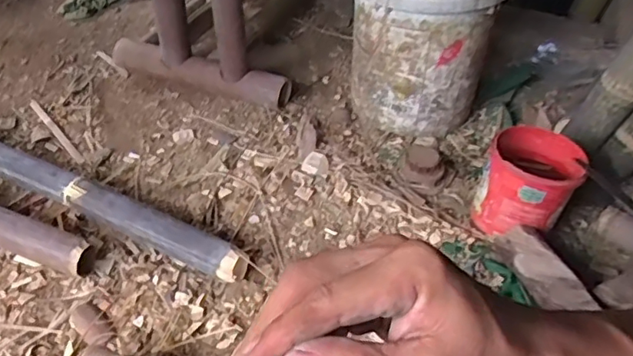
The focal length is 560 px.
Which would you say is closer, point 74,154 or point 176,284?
point 176,284

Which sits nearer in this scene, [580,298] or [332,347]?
[332,347]

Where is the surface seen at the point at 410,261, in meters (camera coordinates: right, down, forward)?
(0.040, 0.035, 0.250)

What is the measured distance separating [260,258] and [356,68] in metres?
0.491

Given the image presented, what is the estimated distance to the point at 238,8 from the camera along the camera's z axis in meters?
1.137

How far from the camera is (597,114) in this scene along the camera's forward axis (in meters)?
1.084

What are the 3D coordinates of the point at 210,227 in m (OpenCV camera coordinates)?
(-0.193, 0.089, 1.004)

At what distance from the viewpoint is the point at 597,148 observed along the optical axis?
111.2 cm

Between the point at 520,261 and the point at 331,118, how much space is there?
527mm

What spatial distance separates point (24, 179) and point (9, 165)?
0.053m

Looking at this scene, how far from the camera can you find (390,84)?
1.145 metres

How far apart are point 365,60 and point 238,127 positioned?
1.018 ft

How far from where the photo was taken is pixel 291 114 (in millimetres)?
1264

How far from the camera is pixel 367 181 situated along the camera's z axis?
1.071 metres

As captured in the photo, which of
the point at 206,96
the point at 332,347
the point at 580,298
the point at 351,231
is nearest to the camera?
the point at 332,347

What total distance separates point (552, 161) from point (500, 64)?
480mm

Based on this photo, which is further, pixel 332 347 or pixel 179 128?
pixel 179 128

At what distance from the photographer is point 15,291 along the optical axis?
0.858 m

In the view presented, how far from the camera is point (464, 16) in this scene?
103.4 centimetres

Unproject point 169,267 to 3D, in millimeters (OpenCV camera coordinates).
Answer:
(-246, 150, 919)

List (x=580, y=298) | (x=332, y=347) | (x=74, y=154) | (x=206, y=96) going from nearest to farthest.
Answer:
(x=332, y=347) → (x=580, y=298) → (x=74, y=154) → (x=206, y=96)

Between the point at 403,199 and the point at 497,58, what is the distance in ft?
1.966

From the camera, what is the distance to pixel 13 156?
1029mm
